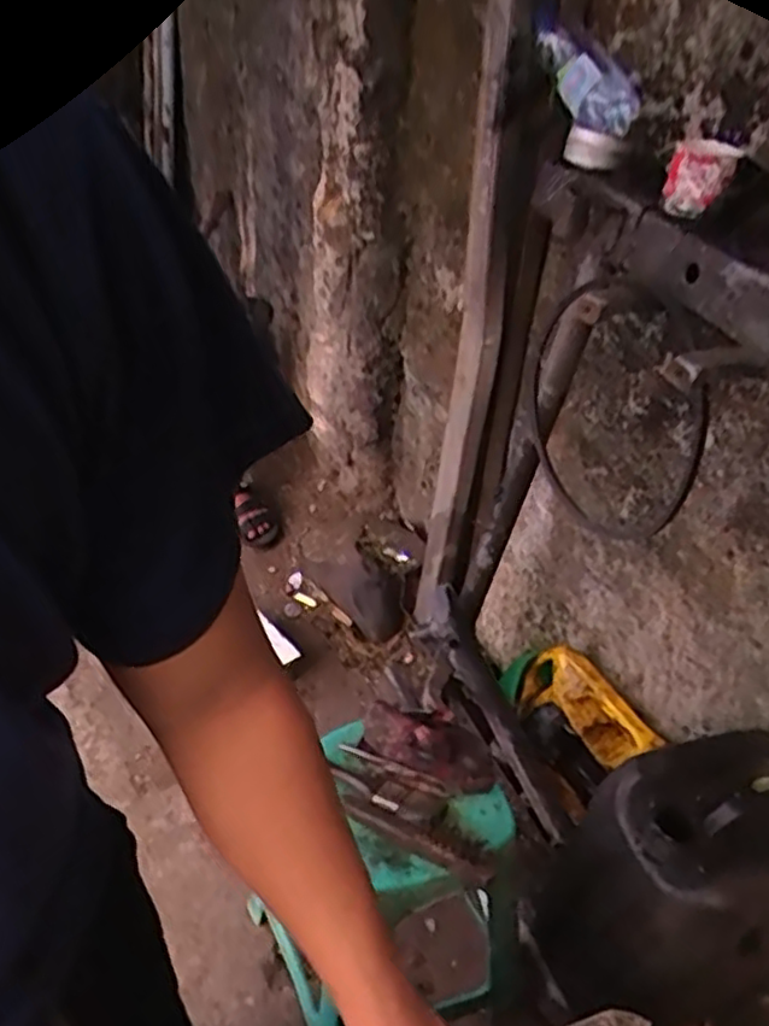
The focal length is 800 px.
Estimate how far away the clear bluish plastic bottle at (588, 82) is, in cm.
99.0
